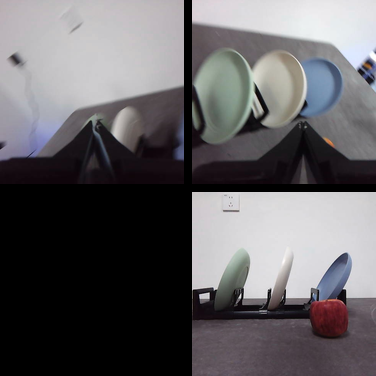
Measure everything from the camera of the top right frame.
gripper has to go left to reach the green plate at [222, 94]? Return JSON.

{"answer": true}

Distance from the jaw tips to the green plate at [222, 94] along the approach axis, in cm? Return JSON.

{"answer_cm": 26}

